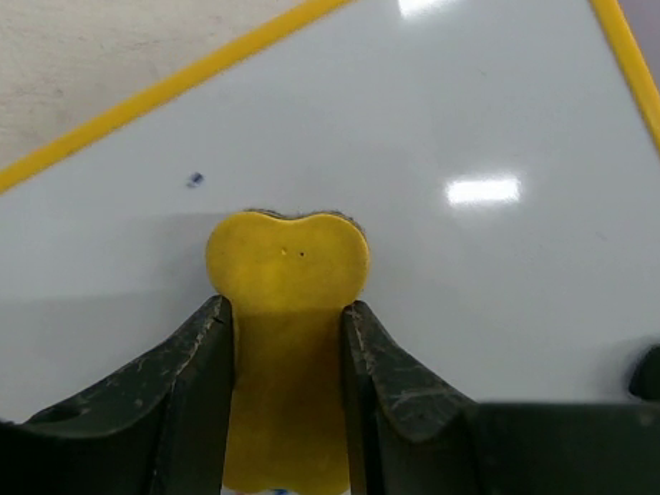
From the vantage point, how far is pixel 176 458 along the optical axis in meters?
0.07

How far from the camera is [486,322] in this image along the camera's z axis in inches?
5.93

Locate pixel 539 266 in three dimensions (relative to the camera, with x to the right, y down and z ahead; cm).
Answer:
(5.5, 0.5, 14.9)

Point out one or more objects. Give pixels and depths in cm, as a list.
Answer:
- plain yellow eraser [288,275]: 13.6 cm

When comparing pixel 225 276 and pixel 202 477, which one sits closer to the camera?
pixel 202 477

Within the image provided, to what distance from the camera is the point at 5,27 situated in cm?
20.3

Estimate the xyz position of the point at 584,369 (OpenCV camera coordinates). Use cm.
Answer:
(6.7, 3.2, 15.0)

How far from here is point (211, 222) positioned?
15.3 cm

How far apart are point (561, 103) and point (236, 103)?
84mm

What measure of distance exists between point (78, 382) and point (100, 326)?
0.061 ft

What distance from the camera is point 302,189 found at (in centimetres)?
15.1

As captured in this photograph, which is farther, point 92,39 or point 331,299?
point 92,39

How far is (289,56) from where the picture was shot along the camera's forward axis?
148 millimetres

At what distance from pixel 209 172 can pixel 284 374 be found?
0.06 meters

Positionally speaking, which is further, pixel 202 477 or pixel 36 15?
pixel 36 15

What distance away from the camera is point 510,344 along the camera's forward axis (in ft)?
0.49

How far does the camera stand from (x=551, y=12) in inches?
5.62
